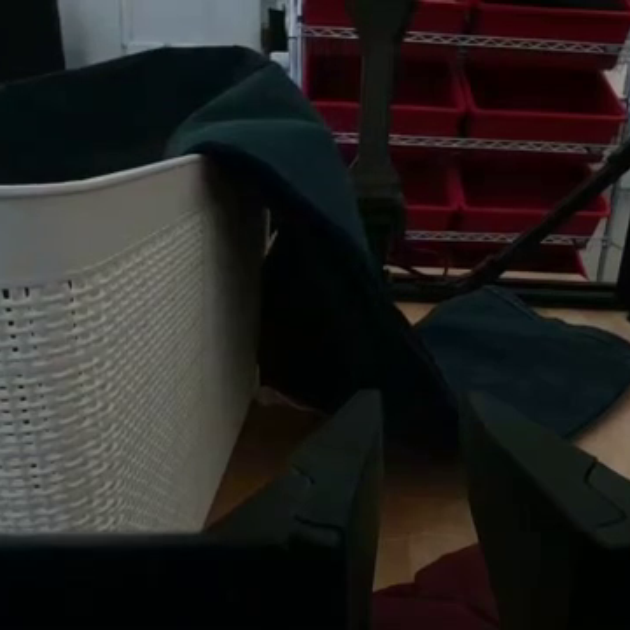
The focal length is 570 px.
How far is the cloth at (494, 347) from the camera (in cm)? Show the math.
Real size ≈ 21.8 cm
Endpoints: (426, 320), (619, 397)
Apparent size = √((619 - 426)² + (397 - 320)²) = 208 px
Distance from the camera = focal length × real size / apparent size = 570 × 21.8 / 208 = 59.7 cm
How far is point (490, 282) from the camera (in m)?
0.827
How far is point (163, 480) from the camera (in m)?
0.258
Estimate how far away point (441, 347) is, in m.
0.610
